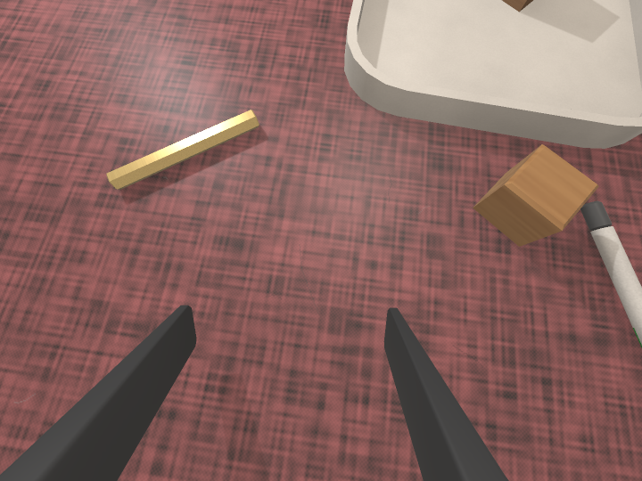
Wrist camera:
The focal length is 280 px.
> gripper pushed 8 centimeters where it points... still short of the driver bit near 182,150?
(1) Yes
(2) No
(2) No
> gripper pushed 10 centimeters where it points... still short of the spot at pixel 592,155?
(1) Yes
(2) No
(2) No
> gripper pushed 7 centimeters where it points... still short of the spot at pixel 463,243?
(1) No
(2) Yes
(1) No
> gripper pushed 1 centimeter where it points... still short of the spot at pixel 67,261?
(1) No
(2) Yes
(2) Yes
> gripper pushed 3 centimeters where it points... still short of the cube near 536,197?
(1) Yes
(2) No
(2) No
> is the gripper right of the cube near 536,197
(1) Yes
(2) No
(2) No
